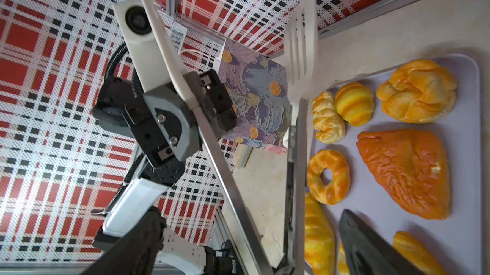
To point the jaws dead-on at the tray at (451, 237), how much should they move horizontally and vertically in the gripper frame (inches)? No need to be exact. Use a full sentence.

Depth aside, aligning with the tray needs a move of 10 inches right and 5 inches down.

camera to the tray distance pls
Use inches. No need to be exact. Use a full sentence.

The estimated depth of the tray from the camera is 9 inches.

